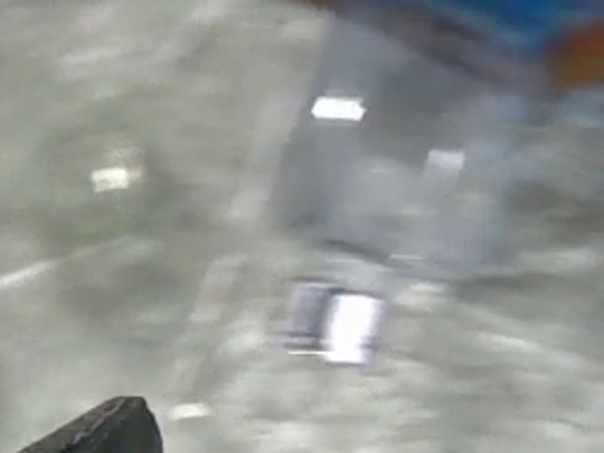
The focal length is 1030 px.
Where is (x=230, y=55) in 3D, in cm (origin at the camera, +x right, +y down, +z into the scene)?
(-2.9, -7.1, 44.2)

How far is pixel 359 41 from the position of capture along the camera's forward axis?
29.6cm

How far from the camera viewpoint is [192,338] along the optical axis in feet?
1.356

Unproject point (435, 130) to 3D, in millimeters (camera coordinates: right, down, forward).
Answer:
(40, -28, 302)

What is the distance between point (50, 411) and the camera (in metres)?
0.432

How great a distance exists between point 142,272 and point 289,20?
0.120 m

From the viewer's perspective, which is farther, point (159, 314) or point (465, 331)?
point (159, 314)

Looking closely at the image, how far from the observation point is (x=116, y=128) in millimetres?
457

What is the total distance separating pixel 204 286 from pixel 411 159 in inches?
5.65

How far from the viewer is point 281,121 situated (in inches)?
16.64

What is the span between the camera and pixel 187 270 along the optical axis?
0.423 m

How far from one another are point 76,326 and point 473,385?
0.567 ft

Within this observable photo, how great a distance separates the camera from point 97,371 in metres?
0.428

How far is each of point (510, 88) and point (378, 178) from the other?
51mm

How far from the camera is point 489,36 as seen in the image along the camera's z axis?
0.307 meters

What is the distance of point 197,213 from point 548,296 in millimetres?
151

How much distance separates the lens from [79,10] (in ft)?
1.586

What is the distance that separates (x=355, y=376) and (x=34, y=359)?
14.5 centimetres

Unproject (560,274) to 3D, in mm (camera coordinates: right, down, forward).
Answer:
(93, 17, 358)
